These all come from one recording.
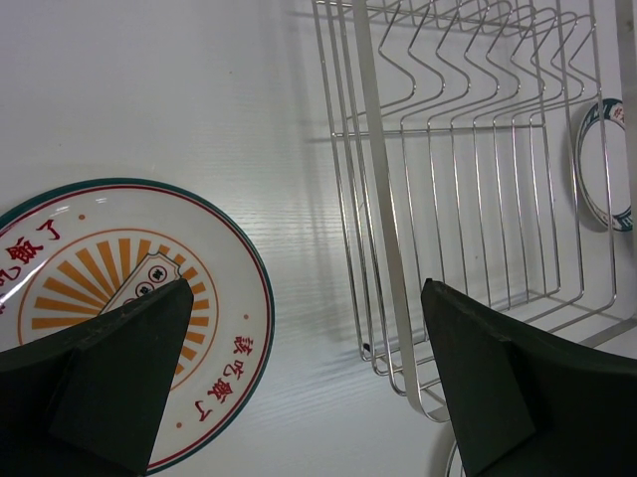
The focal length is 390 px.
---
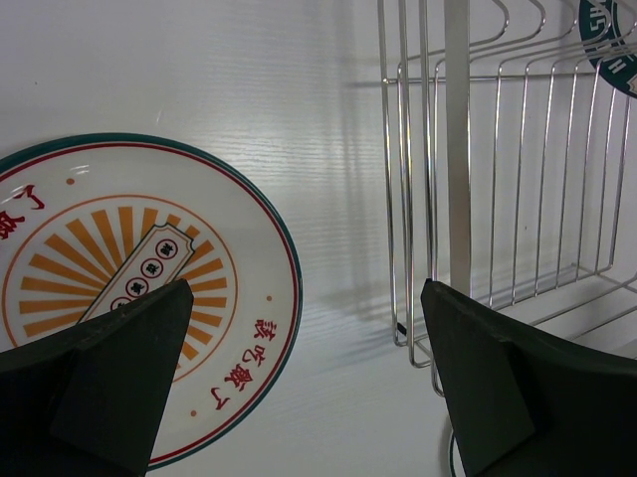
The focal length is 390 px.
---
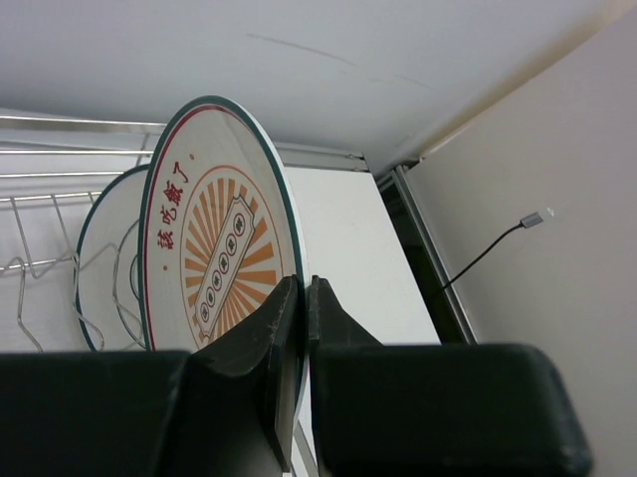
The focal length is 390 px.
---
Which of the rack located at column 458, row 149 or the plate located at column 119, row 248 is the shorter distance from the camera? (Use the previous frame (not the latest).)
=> rack
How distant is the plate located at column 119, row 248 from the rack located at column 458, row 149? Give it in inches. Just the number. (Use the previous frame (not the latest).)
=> 7.5
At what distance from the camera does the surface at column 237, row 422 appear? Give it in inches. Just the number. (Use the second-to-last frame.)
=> 10.1
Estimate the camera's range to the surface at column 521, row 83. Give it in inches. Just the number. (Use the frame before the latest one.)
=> 13.1
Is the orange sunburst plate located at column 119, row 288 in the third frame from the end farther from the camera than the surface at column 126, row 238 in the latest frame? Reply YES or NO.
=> NO
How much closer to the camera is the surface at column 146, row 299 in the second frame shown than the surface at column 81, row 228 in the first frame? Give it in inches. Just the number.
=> 5.2
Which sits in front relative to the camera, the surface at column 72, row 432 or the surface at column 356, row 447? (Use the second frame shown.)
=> surface at column 72, row 432
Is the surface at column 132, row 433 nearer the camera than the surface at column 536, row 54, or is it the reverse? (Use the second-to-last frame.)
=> surface at column 132, row 433
